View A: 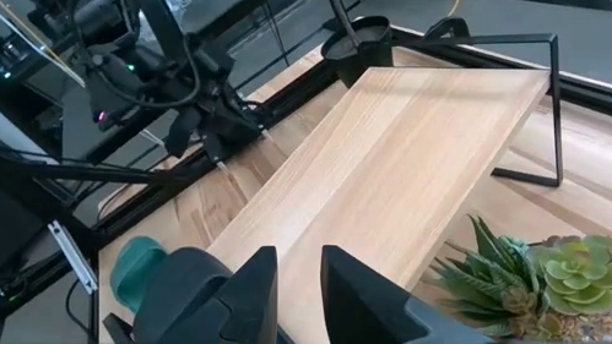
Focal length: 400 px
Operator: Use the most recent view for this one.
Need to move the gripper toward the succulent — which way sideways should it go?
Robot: right
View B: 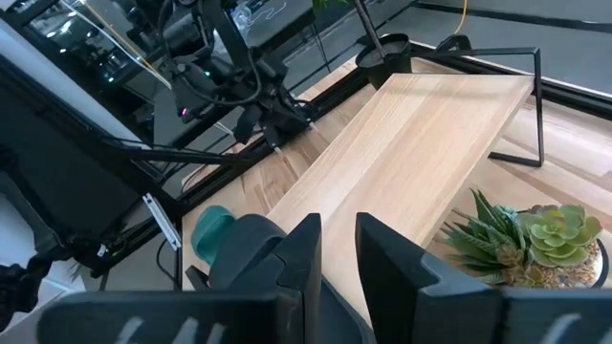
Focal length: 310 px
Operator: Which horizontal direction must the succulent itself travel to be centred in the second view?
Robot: left
